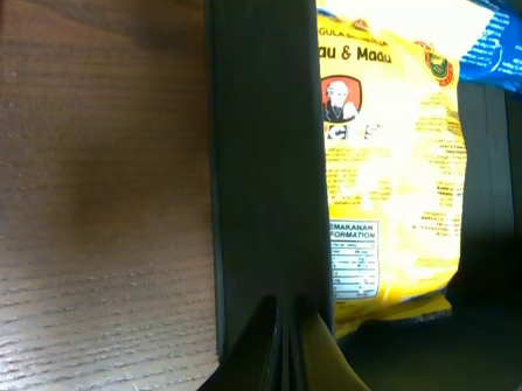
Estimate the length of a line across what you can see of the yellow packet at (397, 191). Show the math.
Physical size: about 13.2 cm
Edge pixels: (387, 33), (405, 317)
Apparent size = sqrt((405 - 387)^2 + (317 - 33)^2) = 285 px
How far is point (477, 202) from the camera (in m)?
0.231
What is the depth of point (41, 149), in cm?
13.5
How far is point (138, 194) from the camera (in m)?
0.149
